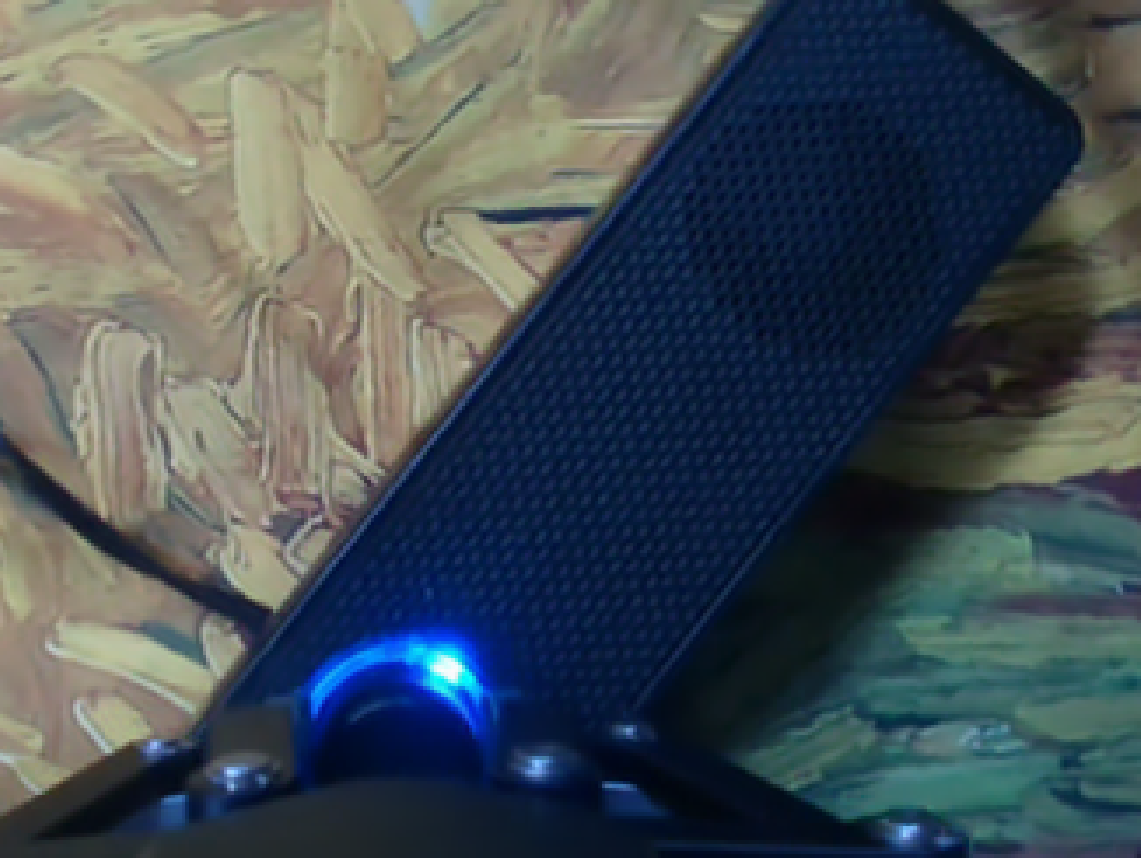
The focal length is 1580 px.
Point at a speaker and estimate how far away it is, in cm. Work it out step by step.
Pixel: (750, 302)
Edges: (468, 653), (972, 25)
Size in the image = √((972 − 468)² + (653 − 25)²) = 805 px
Physical size ≈ 13.5 cm
Depth = focal length × physical size / size in the image = 1580 × 13.5 / 805 = 26.5 cm
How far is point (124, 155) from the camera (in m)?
0.32
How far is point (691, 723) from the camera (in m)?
0.31
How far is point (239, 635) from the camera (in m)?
0.32
